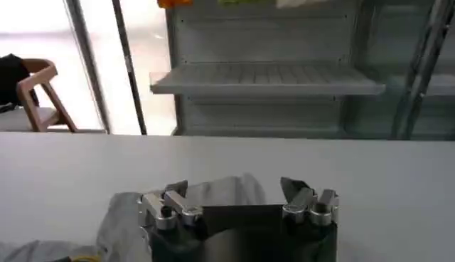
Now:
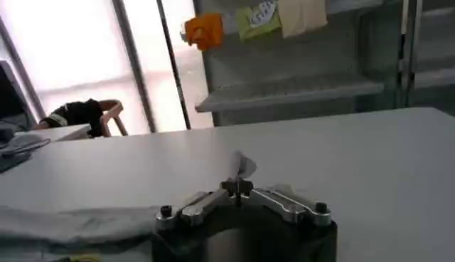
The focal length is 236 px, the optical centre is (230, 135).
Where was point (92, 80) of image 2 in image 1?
[13, 27]
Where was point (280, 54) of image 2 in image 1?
[264, 29]
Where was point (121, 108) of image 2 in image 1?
[55, 73]
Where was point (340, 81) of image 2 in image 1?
[332, 74]
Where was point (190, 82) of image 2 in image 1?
[149, 51]
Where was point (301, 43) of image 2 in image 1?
[291, 19]
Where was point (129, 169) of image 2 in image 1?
out of view
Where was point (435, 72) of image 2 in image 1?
[439, 79]
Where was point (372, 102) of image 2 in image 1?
[363, 102]
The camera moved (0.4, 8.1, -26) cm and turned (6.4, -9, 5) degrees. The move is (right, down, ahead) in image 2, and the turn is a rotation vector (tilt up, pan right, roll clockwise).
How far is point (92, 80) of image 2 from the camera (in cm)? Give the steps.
Match in image 1: (13, 27)
Lens distortion: small
With the camera's turn undone = (13, 27) rotated by (-6.4, 9, -5) degrees = (73, 82)
Shift in x = 73 - 92 = -19 px
Pixels from centre = 73 - 230 = -157 px
Depth = (focal length * move right - pixels from centre * move ahead) / shift = (236 * 0.4 - (-157) * (-26)) / (-19) = (94.4 - 4082) / (-19) = -3987.6 / (-19) = 209.9 cm
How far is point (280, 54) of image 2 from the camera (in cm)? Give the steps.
Match in image 1: (264, 29)
Lens distortion: small
With the camera's turn undone = (264, 29) rotated by (-6.4, 9, -5) degrees = (292, 52)
Shift in x = 292 - 280 = 12 px
Pixels from centre = 292 - 230 = 62 px
Depth = (focal length * move right - pixels from centre * move ahead) / shift = (236 * 0.4 - 62 * (-26)) / 12 = (94.4 - (-1612)) / 12 = 1706.4 / 12 = 142.2 cm
